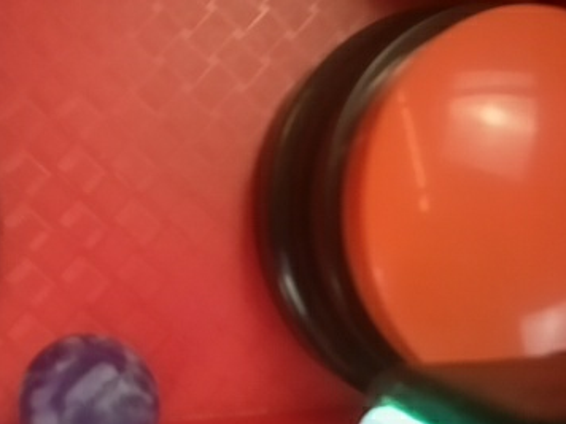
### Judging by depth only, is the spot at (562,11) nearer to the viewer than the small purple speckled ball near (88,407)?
Nope.

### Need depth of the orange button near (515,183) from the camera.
9.5 cm.

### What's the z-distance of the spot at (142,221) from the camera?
10.8 cm.

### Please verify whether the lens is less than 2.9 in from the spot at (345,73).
Nope.

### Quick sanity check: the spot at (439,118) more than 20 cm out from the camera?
Nope.

